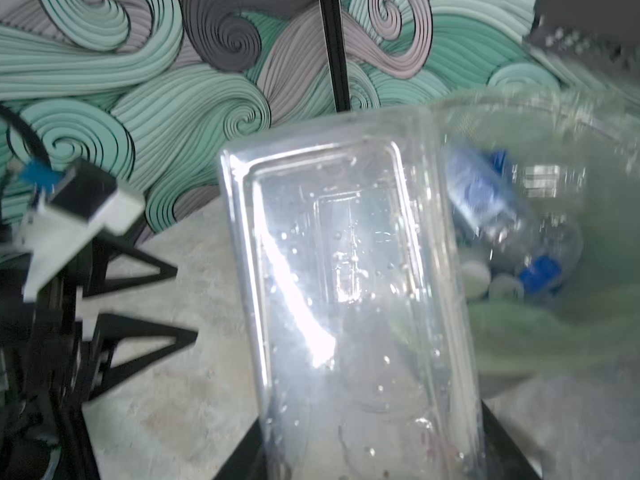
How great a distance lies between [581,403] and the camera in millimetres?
352

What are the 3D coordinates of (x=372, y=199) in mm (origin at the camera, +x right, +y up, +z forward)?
(13, 9, 73)

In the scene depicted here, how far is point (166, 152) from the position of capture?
651 mm

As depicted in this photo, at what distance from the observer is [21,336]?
0.243m

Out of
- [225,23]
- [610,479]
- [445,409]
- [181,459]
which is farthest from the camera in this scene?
[225,23]

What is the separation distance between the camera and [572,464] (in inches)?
12.74

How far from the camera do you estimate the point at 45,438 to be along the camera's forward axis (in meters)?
0.472

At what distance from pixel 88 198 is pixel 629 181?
0.435 metres

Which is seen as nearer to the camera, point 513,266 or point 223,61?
point 513,266

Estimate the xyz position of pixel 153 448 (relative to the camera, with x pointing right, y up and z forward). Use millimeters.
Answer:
(-213, -257, 449)

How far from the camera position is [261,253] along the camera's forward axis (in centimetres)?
7.5

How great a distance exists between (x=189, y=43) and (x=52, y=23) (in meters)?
0.170

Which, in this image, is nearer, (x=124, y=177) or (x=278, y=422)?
(x=278, y=422)

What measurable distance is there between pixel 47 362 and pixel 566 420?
1.744 feet

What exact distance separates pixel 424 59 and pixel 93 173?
540 mm

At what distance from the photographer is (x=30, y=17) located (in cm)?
46.3

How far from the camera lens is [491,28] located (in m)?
0.412

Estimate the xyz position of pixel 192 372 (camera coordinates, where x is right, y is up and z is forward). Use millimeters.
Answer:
(-183, -184, 496)

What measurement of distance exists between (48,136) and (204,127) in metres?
0.226

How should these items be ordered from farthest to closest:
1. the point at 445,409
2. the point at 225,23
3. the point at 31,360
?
the point at 225,23 > the point at 31,360 > the point at 445,409

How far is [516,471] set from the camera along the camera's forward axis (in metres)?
0.054

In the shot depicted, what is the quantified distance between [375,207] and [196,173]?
70.5 cm

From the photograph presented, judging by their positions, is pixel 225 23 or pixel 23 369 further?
pixel 225 23
